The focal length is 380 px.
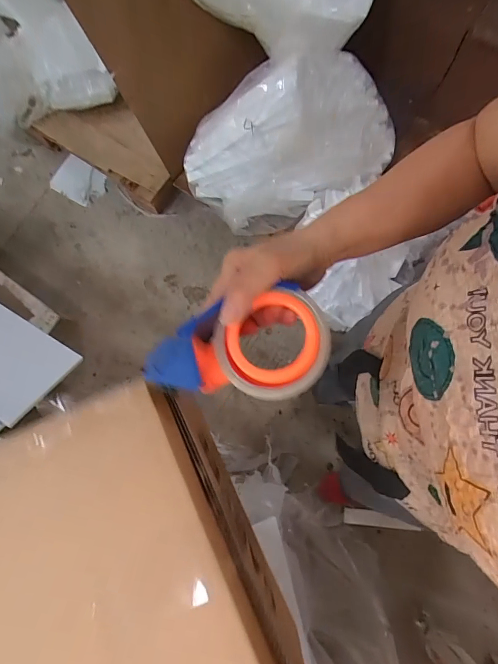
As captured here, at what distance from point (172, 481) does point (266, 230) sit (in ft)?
3.492

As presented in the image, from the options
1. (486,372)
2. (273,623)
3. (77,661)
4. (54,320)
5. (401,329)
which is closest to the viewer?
(486,372)

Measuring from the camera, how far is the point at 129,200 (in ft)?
4.654

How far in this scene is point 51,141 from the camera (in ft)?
4.765

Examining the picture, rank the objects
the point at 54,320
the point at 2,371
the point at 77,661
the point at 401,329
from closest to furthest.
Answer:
the point at 77,661
the point at 401,329
the point at 2,371
the point at 54,320

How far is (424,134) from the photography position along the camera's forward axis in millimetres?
1245

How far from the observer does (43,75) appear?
1.246 m

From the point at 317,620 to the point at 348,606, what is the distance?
0.347 ft

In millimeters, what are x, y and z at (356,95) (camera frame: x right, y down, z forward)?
(308, -681, 1083)

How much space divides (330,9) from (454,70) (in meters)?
0.391

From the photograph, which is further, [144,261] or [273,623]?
[144,261]

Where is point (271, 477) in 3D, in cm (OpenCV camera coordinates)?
(6.3, 41.1, 106.2)

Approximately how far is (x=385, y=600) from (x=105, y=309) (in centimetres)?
132.4

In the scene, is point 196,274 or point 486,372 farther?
point 196,274

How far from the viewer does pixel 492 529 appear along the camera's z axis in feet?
0.657

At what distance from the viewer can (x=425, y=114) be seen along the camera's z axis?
46.77 inches

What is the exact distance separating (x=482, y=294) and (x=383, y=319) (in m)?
0.261

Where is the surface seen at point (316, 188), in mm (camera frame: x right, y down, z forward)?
(215, -457, 1195)

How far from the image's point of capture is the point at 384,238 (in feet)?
1.119

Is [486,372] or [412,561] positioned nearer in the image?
[486,372]

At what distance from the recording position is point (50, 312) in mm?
1240

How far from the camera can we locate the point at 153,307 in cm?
134.1

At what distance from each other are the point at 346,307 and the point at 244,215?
17.25 inches
